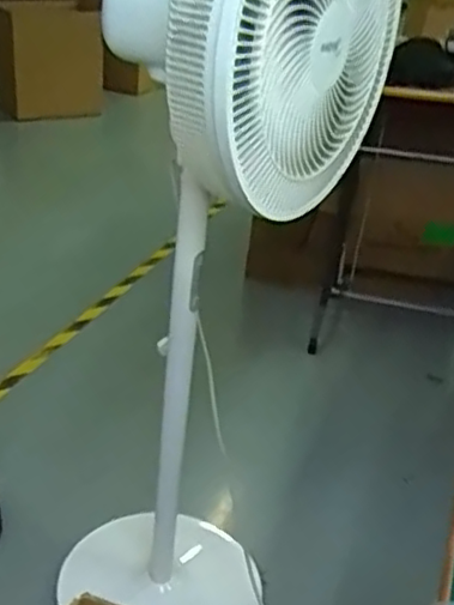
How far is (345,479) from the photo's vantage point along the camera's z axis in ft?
5.158

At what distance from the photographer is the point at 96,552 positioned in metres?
1.297

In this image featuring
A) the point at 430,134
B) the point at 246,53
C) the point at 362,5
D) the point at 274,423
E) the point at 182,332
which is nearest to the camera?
the point at 246,53

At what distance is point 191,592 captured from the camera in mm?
1227

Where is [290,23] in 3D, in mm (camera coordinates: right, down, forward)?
(55, -245, 676)

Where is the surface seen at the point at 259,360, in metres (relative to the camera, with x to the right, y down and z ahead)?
(0.091, 0.167, 2.065)

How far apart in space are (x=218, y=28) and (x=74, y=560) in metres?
1.005

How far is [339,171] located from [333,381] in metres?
1.165

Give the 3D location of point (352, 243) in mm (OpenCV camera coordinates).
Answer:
(376, -170, 2242)

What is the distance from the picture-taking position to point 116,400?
1.700 meters

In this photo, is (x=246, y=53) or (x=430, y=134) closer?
(x=246, y=53)

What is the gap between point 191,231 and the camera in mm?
916

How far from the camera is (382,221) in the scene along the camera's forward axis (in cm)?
222.7

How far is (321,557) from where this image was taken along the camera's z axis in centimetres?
132.1

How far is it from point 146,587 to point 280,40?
3.098 feet

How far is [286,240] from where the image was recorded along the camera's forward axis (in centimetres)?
225.4

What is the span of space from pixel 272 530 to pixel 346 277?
1101 millimetres

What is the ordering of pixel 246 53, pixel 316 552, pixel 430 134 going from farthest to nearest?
1. pixel 430 134
2. pixel 316 552
3. pixel 246 53

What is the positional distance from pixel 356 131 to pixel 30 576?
0.946m

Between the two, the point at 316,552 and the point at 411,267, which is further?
the point at 411,267

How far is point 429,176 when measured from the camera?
2.177 meters

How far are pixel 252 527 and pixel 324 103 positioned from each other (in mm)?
860

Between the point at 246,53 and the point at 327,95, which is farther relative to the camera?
the point at 327,95
